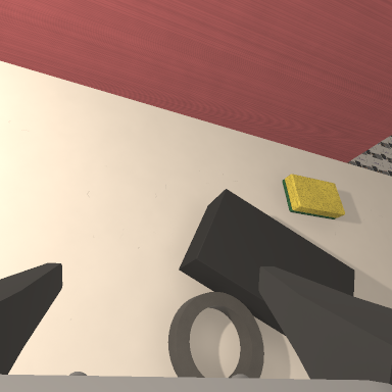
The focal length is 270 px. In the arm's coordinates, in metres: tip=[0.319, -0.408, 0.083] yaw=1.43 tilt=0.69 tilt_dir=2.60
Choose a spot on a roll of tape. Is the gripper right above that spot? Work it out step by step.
Roll of tape: at (242, 327)
Going straight down, the gripper lands at: (109, 310)
Offset right in the image: about 0.155 m
Offset up in the image: about -0.011 m
Image right, in the arm's axes = (cos(yaw), sin(yaw)) = (cos(1.43), sin(1.43)) = (0.140, 0.990)
Image up, in the arm's axes = (-sin(yaw), cos(yaw)) = (-0.990, 0.140)
Move = offset right * image right + offset up * image up = 0.155 * (0.140, 0.990) + (-0.011) * (-0.990, 0.140) = (0.033, 0.152) m
Goal = tip + move = (0.319, -0.408) + (0.033, 0.152) = (0.352, -0.256) m
Distance to move = sqrt(0.033^2 + 0.152^2) = 0.156 m
Lined up (within 0.02 m)? 0.156 >= 0.02, so no
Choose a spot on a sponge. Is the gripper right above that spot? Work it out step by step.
Sponge: at (312, 197)
Going straight down, the gripper lands at: (109, 310)
Offset right in the image: about 0.313 m
Offset up in the image: about 0.187 m
Image right, in the arm's axes = (cos(yaw), sin(yaw)) = (cos(1.43), sin(1.43)) = (0.140, 0.990)
Image up, in the arm's axes = (-sin(yaw), cos(yaw)) = (-0.990, 0.140)
Move = offset right * image right + offset up * image up = 0.313 * (0.140, 0.990) + 0.187 * (-0.990, 0.140) = (-0.141, 0.336) m
Goal = tip + move = (0.319, -0.408) + (-0.141, 0.336) = (0.178, -0.072) m
Distance to move = sqrt((-0.141)^2 + 0.336^2) = 0.364 m
Lined up (within 0.02 m)? 0.364 >= 0.02, so no
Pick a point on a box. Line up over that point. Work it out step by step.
Box: at (251, 245)
Going straight down, the gripper lands at: (109, 310)
Offset right in the image: about 0.156 m
Offset up in the image: about 0.076 m
Image right, in the arm's axes = (cos(yaw), sin(yaw)) = (cos(1.43), sin(1.43)) = (0.140, 0.990)
Image up, in the arm's axes = (-sin(yaw), cos(yaw)) = (-0.990, 0.140)
Move = offset right * image right + offset up * image up = 0.156 * (0.140, 0.990) + 0.076 * (-0.990, 0.140) = (-0.053, 0.165) m
Goal = tip + move = (0.319, -0.408) + (-0.053, 0.165) = (0.266, -0.243) m
Distance to move = sqrt((-0.053)^2 + 0.165^2) = 0.173 m
Lined up before moving (within 0.02 m)? 0.173 >= 0.02, so no
